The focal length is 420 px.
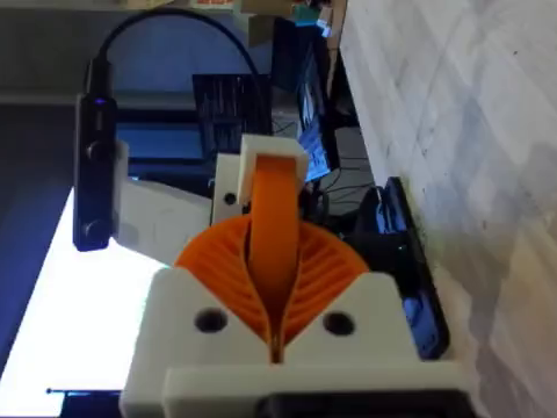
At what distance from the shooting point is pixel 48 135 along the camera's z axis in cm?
360.0

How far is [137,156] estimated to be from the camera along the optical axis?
3.69m

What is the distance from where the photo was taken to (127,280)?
274.1 cm

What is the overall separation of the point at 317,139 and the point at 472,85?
672 mm

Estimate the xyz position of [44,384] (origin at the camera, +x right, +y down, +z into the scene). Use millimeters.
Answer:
(-1274, 959, 2276)

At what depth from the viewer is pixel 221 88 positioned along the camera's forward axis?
2.04m

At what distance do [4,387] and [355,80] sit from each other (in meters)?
2.54

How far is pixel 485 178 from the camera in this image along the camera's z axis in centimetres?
30.6

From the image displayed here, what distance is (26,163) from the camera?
11.137ft

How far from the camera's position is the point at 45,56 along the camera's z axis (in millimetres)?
3394

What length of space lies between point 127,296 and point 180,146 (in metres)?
1.58

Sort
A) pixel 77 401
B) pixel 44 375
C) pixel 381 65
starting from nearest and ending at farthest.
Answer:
pixel 381 65 → pixel 77 401 → pixel 44 375

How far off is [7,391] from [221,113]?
1879 mm

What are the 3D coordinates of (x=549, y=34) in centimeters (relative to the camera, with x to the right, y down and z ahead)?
(15.4, -10.0, 24.6)

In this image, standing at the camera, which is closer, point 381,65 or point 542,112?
point 542,112

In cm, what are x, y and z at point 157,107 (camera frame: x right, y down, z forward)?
(-108.4, -90.8, 374.1)

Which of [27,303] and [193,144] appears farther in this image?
[193,144]

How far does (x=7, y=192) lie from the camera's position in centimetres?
320.1

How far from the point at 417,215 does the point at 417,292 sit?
75 mm

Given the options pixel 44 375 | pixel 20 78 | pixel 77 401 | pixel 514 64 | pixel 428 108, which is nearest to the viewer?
pixel 514 64

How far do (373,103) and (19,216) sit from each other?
3236 millimetres

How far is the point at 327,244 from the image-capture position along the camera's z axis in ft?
0.50

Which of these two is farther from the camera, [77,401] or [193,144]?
[193,144]
